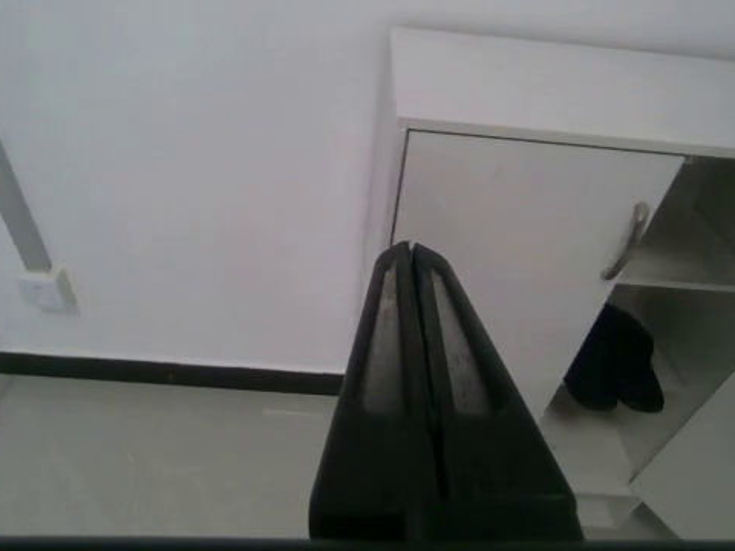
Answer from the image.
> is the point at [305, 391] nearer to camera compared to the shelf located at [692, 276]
nope
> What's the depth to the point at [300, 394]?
approximately 41.1 inches
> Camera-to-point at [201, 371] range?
approximately 39.4 inches
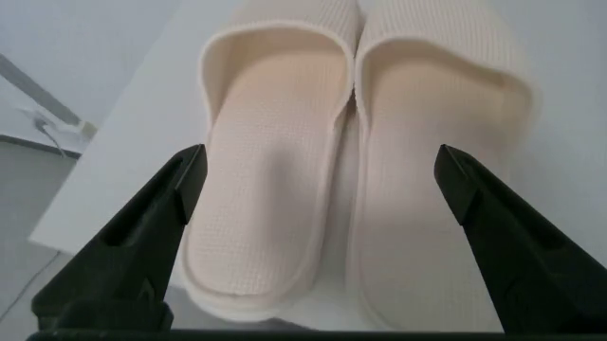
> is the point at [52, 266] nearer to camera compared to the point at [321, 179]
nope
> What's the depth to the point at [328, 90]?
approximately 8.5 inches
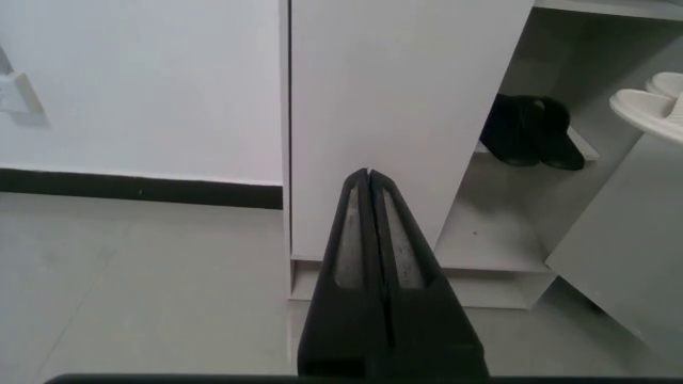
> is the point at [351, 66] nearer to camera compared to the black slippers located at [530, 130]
yep
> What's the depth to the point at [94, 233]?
approximately 29.7 inches
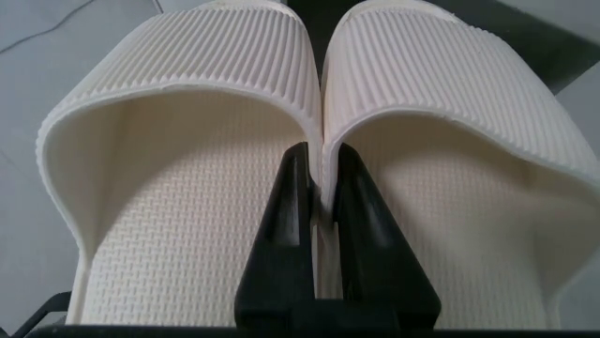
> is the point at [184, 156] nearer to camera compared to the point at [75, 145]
nope
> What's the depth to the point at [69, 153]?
approximately 6.8 inches
